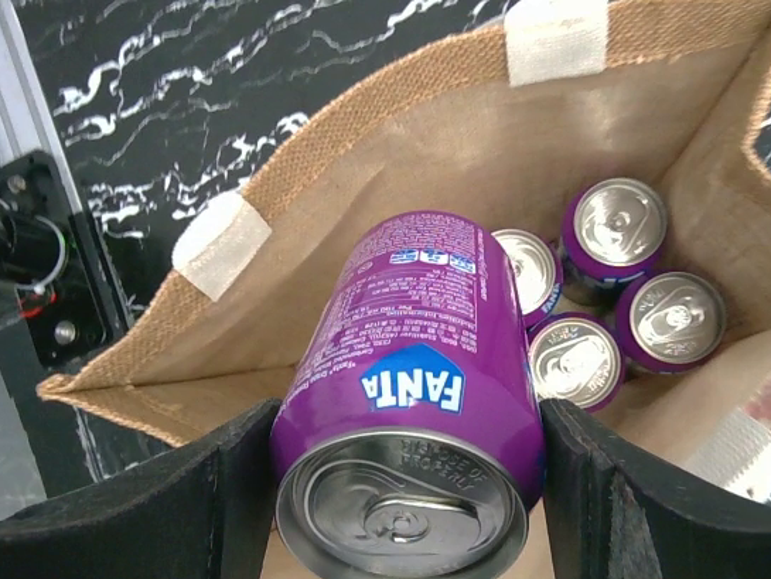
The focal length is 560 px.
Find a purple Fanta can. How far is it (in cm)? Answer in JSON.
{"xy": [408, 442], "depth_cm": 10.7}
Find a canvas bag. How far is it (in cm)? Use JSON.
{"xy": [505, 119], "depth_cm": 25.5}
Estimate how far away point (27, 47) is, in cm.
53.1
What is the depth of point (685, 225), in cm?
29.6
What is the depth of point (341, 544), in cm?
12.4
